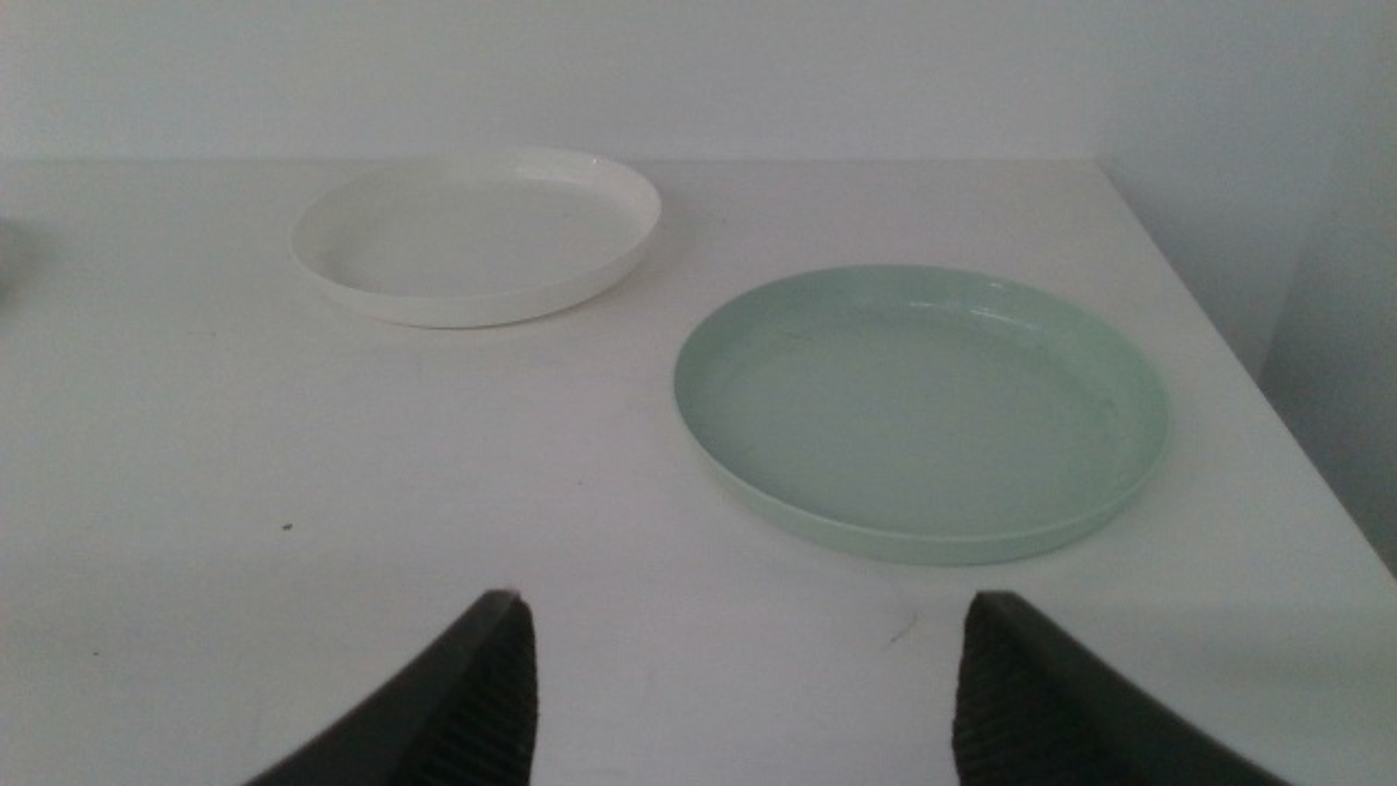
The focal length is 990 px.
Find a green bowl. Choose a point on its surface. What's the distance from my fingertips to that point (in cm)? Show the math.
Where the fingertips would meet: at (754, 654), depth: about 11.9 cm
Green bowl: at (922, 409), depth: about 40.1 cm
Forward = object depth - fingertip depth = 40.1 - 11.9 = 28.2 cm
Right of the fingertips: about 8.4 cm
Down from the fingertips: about -2.4 cm
Straight-line distance = sqrt(forward^2 + right^2 + down^2) = sqrt(28.2^2 + 8.4^2 + (-2.4)^2) = 29.5 cm
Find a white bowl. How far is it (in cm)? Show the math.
Location: (483, 232)
Edges: (296, 256), (655, 223)
Apparent span = sqrt((655 - 296)^2 + (256 - 223)^2) = 361 px
Real span: about 18.2 cm
Distance from the camera = focal length * real span / apparent span = 990 * 18.2 / 361 = 49.9 cm
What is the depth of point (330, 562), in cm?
33.7
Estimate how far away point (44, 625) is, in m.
0.314
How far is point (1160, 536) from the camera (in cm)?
34.1
